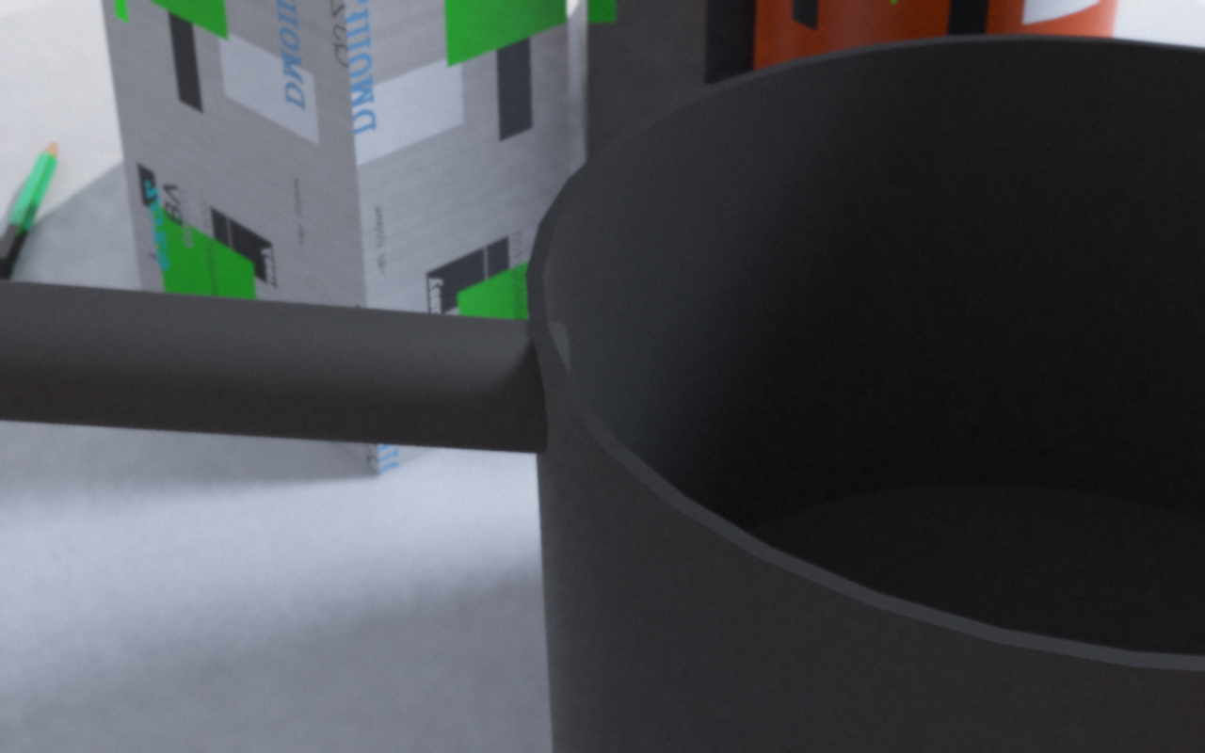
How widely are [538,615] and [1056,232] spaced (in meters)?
0.140

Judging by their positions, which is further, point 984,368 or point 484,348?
point 984,368

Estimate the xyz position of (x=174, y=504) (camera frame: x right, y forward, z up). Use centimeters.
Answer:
(-10.0, 49.1, -3.0)

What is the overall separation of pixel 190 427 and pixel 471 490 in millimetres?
172

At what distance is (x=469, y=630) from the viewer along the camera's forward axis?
45.3 cm

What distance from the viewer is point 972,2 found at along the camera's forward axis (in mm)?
473

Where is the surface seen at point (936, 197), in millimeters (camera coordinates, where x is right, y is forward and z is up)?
(72, 450, 38)

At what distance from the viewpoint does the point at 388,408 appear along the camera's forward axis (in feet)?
1.079

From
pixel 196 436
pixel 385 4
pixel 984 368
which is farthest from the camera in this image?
pixel 196 436

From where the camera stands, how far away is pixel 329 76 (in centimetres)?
44.8

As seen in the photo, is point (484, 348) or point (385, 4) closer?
point (484, 348)

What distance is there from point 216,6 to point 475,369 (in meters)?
0.175

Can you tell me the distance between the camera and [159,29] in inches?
19.47

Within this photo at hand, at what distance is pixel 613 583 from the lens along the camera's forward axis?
0.322 metres

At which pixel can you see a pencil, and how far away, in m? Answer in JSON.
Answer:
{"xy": [26, 209], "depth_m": 0.598}

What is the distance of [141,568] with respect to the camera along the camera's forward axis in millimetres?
471

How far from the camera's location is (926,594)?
45.6 centimetres

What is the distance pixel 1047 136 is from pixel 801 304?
6.3 cm
